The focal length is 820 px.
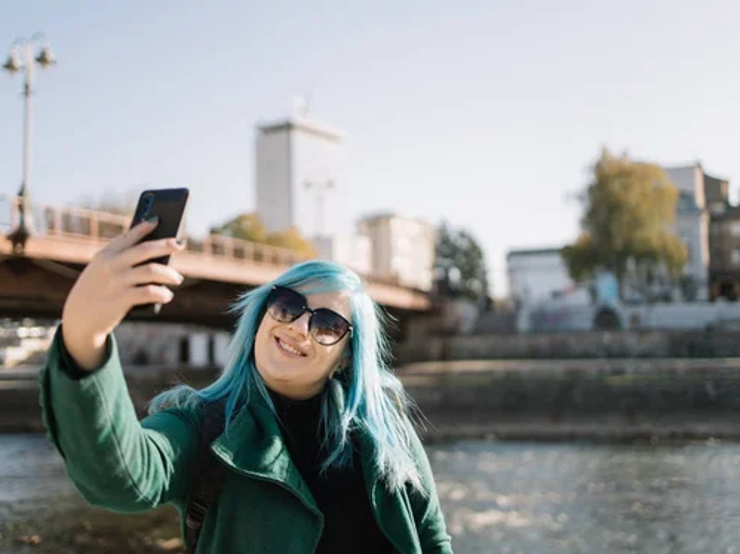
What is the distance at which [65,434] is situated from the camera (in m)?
1.60

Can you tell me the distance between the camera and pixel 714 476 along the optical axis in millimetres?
18087

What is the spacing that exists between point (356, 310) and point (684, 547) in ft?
37.6

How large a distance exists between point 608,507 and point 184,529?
14.3 m

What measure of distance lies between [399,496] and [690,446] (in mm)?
23371

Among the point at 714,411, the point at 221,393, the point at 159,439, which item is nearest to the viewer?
the point at 159,439

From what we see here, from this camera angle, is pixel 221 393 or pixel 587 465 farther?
pixel 587 465

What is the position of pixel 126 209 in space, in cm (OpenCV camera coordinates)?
(-1812, -502, 6127)

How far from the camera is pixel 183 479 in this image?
2049 mm

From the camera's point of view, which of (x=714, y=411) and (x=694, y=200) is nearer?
(x=714, y=411)

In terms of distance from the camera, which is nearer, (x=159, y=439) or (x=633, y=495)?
(x=159, y=439)

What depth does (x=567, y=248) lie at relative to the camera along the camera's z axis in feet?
173

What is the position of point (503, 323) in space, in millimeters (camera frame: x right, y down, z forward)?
(9490, 3323, 58705)

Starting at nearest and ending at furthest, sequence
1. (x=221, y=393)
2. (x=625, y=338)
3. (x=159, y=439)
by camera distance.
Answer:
(x=159, y=439) → (x=221, y=393) → (x=625, y=338)

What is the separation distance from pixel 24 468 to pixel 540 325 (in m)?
41.5

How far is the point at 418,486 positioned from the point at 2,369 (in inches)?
2301

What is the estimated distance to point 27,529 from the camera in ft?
42.9

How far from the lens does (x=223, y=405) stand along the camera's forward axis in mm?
2281

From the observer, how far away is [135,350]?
6258cm

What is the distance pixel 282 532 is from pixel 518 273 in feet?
258

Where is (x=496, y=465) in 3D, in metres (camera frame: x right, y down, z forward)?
(3.15, 4.73, 20.67)

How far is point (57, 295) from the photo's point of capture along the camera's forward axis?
2215 centimetres

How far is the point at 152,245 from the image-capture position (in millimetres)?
1625
